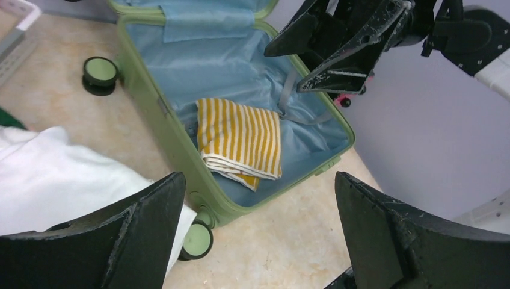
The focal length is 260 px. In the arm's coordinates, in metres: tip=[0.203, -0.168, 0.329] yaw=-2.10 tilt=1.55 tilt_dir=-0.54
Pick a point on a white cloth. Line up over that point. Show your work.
White cloth: at (62, 182)
Going straight down, the gripper lands at: (150, 283)
Error right in the picture ≈ -0.132 m
Error up in the picture ≈ 0.064 m
Picture right, in the arm's axes = (cos(yaw), sin(yaw)) = (cos(-2.10), sin(-2.10)) = (-0.505, -0.863)
Picture up, in the arm's axes = (-sin(yaw), cos(yaw)) = (0.863, -0.505)
Move = error right × picture right + error up × picture up = -0.132 × (-0.505, -0.863) + 0.064 × (0.863, -0.505) = (0.122, 0.082) m
Target = tip + move = (0.203, -0.168) + (0.122, 0.082) = (0.325, -0.086) m
Length of the move = √(0.122² + 0.082²) = 0.147 m
Already lined up (within 0.02 m)? 0.147 ≥ 0.02, so no
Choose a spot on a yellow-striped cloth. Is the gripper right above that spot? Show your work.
Yellow-striped cloth: at (238, 138)
Going straight down, the gripper lands at: (150, 283)
Error right in the picture ≈ 0.084 m
Error up in the picture ≈ 0.243 m
Picture right, in the arm's axes = (cos(yaw), sin(yaw)) = (cos(-2.10), sin(-2.10)) = (-0.505, -0.863)
Picture up, in the arm's axes = (-sin(yaw), cos(yaw)) = (0.863, -0.505)
Move = error right × picture right + error up × picture up = 0.084 × (-0.505, -0.863) + 0.243 × (0.863, -0.505) = (0.167, -0.195) m
Target = tip + move = (0.203, -0.168) + (0.167, -0.195) = (0.370, -0.363) m
Length of the move = √(0.167² + (-0.195)²) = 0.257 m
Lined up (within 0.02 m)? 0.257 ≥ 0.02, so no
